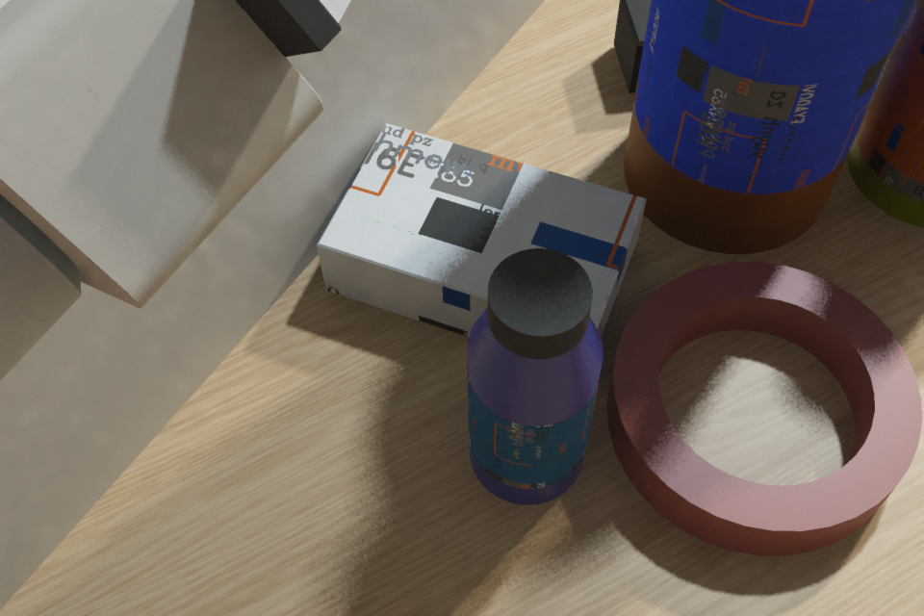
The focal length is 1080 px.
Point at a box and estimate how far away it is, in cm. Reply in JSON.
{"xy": [462, 224], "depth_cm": 41.6}
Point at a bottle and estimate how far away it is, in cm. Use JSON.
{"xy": [532, 377], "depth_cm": 31.9}
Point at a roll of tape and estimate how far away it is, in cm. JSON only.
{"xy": [799, 322], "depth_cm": 41.2}
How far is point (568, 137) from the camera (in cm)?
48.2
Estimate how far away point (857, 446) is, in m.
0.394
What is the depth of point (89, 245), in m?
0.168
